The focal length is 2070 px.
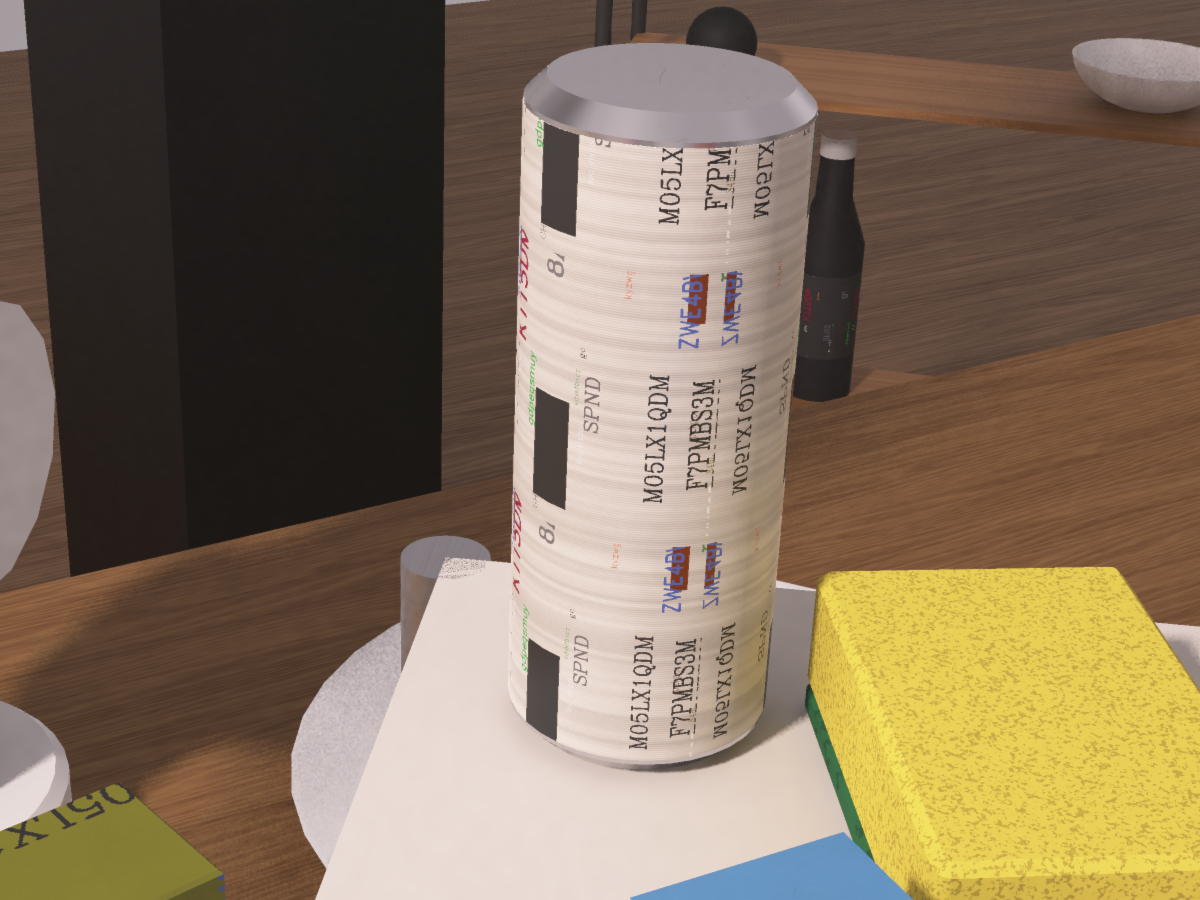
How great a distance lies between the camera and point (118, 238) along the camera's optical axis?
7.024ft

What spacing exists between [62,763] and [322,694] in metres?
0.10

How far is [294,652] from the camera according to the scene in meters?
0.81

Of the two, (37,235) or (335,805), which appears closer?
(335,805)

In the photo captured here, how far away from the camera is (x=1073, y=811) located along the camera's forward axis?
34.8 cm

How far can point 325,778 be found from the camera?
0.70m

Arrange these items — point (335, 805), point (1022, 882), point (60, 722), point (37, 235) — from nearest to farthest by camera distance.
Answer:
point (1022, 882)
point (335, 805)
point (60, 722)
point (37, 235)

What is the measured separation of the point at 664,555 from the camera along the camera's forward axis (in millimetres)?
384

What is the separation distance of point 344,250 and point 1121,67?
810 mm

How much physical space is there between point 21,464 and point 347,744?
165 millimetres

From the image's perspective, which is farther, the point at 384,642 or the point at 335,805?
the point at 384,642

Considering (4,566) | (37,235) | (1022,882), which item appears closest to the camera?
(1022,882)

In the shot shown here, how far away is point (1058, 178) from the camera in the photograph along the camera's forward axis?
425.4 cm

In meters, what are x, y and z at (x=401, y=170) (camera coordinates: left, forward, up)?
(0.201, 2.102, 0.283)

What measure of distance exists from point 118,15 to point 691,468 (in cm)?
174.7

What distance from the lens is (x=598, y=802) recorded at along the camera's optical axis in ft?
1.31

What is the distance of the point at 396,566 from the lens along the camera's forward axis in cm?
87.9

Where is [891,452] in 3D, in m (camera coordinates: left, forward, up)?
(-0.141, 1.000, -0.001)

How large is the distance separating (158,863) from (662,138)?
0.517 ft

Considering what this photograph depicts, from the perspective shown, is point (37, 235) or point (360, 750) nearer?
point (360, 750)

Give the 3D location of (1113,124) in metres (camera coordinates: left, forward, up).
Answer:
(-0.393, 1.587, 0.249)

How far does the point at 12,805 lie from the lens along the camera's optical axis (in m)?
0.66

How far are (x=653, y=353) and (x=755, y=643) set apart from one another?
2.80 inches
